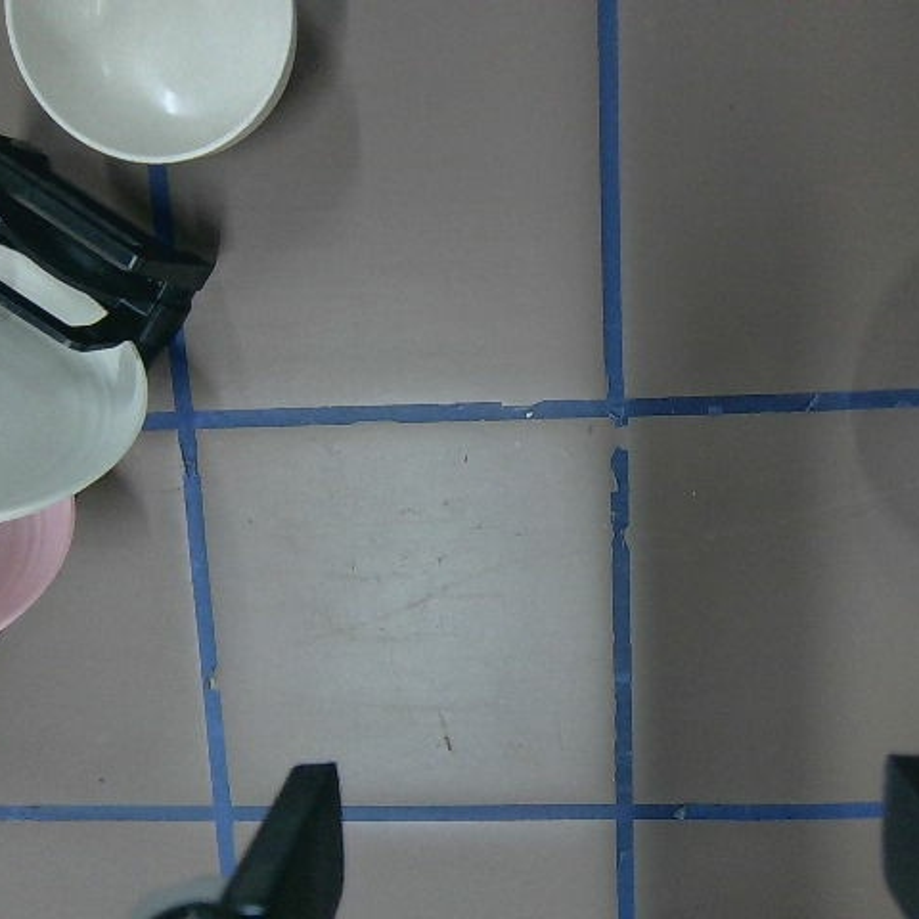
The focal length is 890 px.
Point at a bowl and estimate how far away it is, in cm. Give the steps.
Location: (154, 81)
Endpoints: (25, 81), (286, 81)
Span in pixels = 286 - 25 = 261 px
True span ≈ 12.5 cm
Distance from the camera = focal length · true span / span in pixels = 890 · 12.5 / 261 = 42.6 cm
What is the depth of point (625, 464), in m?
0.489
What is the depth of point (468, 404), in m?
0.488
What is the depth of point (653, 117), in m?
0.458
